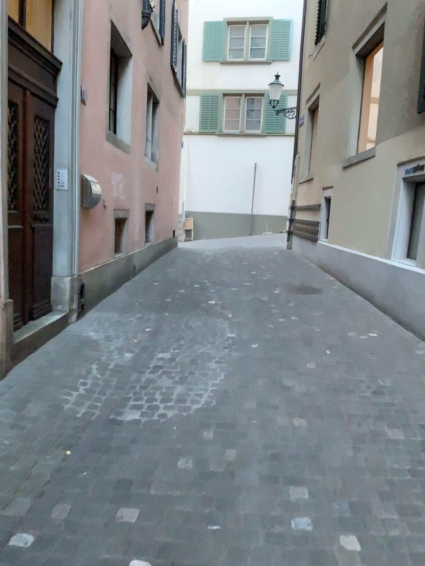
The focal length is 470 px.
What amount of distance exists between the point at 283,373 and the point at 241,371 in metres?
0.33

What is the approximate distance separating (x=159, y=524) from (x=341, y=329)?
11.0 ft

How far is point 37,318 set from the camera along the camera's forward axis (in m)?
3.95

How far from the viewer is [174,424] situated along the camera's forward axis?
2859 millimetres

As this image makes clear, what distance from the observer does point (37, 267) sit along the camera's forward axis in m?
3.98

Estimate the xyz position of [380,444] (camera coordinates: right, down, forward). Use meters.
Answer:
(0.96, 0.95, 2.68)

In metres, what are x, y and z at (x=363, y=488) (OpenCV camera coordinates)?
(0.73, 1.02, 2.28)

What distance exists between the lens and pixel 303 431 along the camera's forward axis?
9.20 ft

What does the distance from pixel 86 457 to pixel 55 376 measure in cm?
105

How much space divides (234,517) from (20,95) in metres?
3.15

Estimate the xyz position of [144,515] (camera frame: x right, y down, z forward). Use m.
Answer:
(-0.29, 1.04, 2.06)

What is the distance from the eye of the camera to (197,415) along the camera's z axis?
9.77ft

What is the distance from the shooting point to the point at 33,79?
3775 mm

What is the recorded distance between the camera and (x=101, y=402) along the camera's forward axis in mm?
3107

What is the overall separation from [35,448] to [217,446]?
0.97 m

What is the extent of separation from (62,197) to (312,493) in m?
3.48

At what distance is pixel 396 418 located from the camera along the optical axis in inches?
119

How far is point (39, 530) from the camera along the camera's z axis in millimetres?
1956
